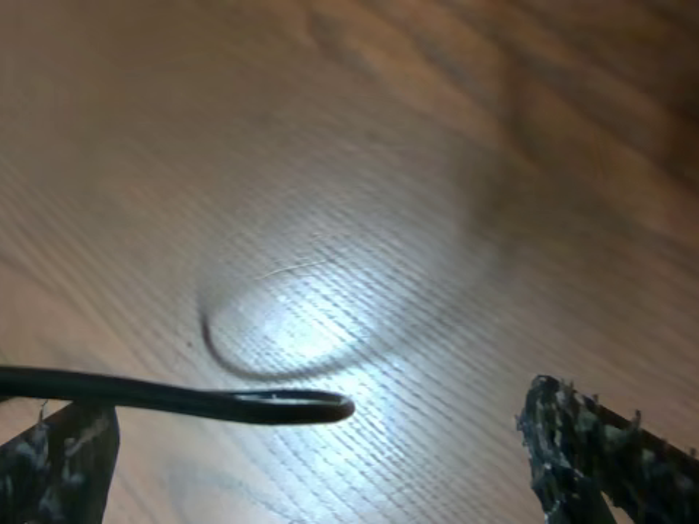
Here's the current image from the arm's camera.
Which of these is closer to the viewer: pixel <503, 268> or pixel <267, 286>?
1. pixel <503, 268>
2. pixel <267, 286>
1.
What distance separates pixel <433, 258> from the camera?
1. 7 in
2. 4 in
1.
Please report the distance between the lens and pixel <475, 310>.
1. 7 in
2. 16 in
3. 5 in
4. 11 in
1.
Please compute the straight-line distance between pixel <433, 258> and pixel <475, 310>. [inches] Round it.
1 in
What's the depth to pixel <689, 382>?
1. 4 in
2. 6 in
2.
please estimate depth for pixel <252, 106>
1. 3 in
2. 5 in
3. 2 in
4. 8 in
4.
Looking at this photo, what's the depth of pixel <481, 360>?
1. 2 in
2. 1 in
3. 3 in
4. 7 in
4.
